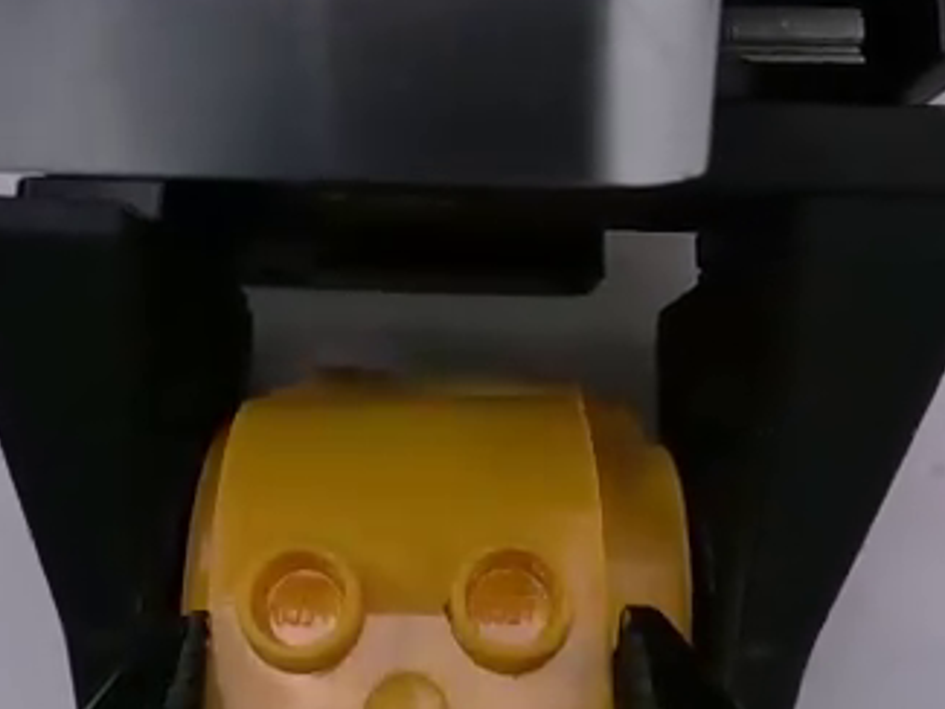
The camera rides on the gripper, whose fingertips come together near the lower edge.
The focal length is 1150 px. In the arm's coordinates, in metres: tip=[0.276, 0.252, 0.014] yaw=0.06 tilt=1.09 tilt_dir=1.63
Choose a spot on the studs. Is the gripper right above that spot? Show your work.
Studs: at (510, 608)
Where the gripper would land: (416, 681)
Gap right in the picture ≈ 0.007 m
Gap up in the picture ≈ 0.004 m
Picture right, in the arm's axes = (cos(yaw), sin(yaw)) = (cos(0.06), sin(0.06)) = (0.998, 0.060)
Picture up, in the arm's axes = (-sin(yaw), cos(yaw)) = (-0.060, 0.998)
Move = gap right × picture right + gap up × picture up = 0.007 × (0.998, 0.060) + 0.004 × (-0.060, 0.998) = (0.007, 0.004) m
Target = tip + move = (0.276, 0.252) + (0.007, 0.004) = (0.283, 0.256) m
Distance to move = √(0.007² + 0.004²) = 0.008 m
Lined up (within 0.02 m)? 0.008 < 0.02, so yes
